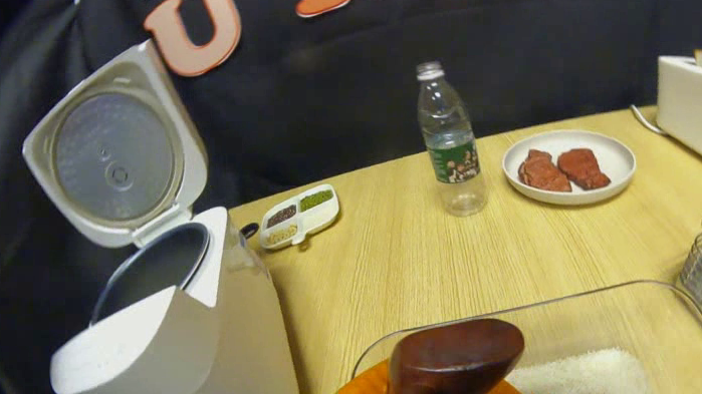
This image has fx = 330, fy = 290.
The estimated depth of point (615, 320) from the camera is 19cm.
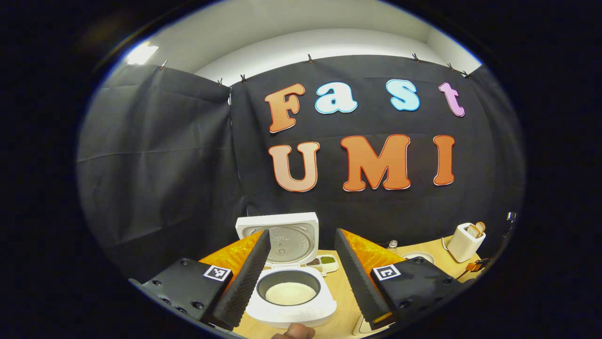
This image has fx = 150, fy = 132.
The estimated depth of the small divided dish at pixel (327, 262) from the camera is 62cm.
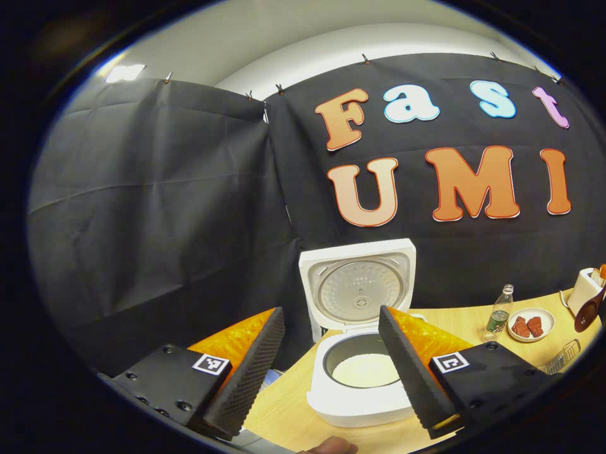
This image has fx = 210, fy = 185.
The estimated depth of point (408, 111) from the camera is 60cm.
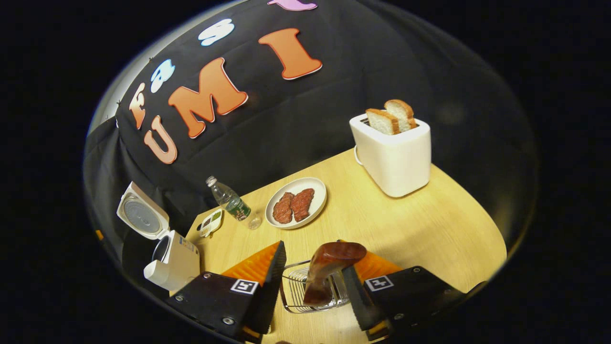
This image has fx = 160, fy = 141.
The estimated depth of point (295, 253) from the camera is 31cm.
